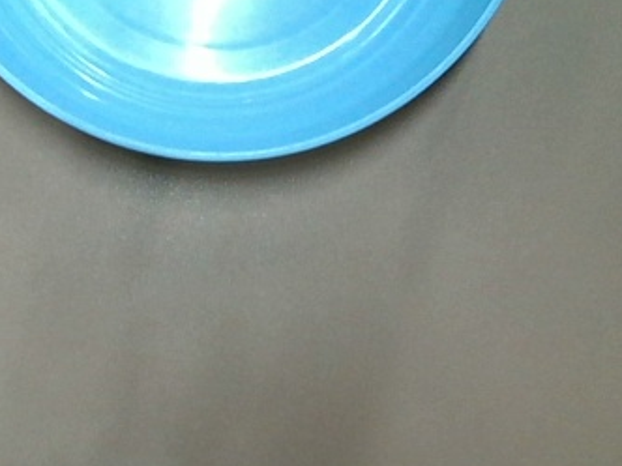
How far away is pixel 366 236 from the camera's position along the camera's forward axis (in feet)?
0.836

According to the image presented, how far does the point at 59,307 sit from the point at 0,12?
3.84 inches

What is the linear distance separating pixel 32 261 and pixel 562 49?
0.194 metres

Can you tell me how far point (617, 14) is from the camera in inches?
10.50

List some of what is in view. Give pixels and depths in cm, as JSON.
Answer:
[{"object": "blue plate", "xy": [210, 83], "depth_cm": 24.2}]

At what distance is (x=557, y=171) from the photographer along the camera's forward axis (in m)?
0.264

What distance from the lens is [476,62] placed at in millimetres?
260

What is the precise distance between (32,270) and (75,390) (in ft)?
0.145

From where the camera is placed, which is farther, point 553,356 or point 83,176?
point 553,356

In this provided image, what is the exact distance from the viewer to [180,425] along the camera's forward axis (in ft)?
0.806

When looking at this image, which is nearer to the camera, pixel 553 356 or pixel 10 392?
pixel 10 392

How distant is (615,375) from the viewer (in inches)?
10.48

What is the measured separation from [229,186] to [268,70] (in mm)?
40

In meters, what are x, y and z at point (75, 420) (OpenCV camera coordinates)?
(-0.082, 0.065, 0.241)

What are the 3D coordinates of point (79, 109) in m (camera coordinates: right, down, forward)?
(-0.072, -0.038, 0.222)

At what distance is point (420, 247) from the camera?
257 millimetres

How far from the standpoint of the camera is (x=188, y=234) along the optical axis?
0.247 m
